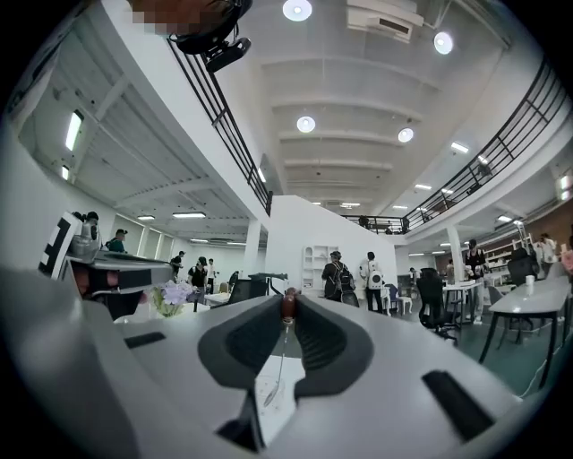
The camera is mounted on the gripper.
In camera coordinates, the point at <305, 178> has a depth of 8.51 m.
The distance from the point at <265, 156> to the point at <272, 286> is 5.41 m.
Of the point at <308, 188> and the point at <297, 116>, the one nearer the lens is the point at <297, 116>.
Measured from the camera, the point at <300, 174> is 8.14 m away.
